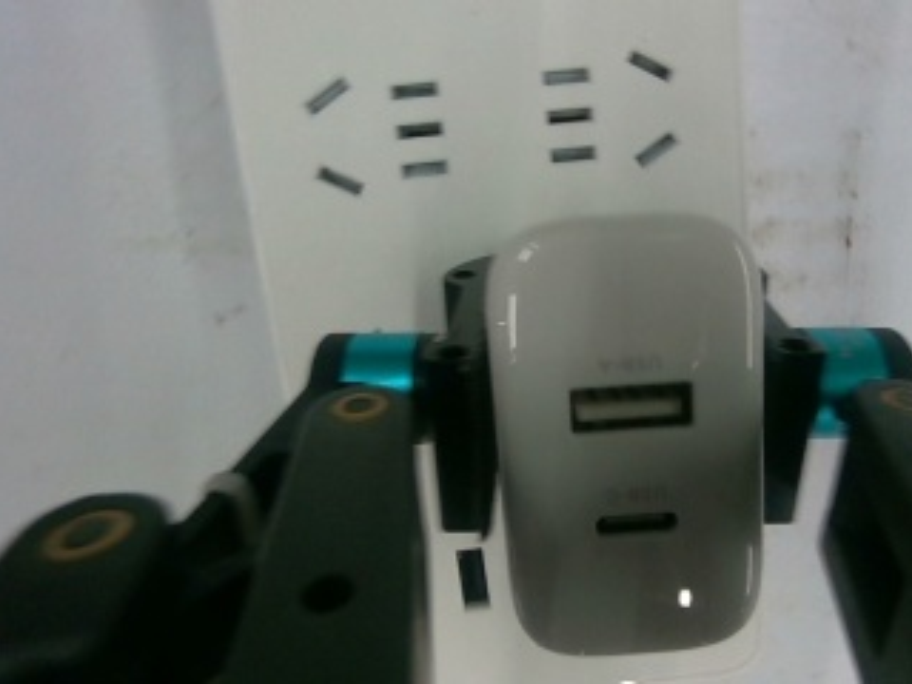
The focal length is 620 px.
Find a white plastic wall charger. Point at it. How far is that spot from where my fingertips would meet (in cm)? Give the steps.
Where the fingertips would meet: pixel (598, 377), depth: about 11.2 cm
White plastic wall charger: pixel (622, 294), depth: about 7.9 cm
Forward = object depth - fingertip depth = 7.9 - 11.2 = -3.3 cm
Right of the fingertips: about 0.1 cm
Down from the fingertips: about -1.2 cm
Straight-line distance = sqrt(forward^2 + right^2 + down^2) = sqrt((-3.3)^2 + 0.1^2 + (-1.2)^2) = 3.5 cm
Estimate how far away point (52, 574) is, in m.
0.051
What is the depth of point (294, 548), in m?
0.054
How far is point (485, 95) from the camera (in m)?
0.103
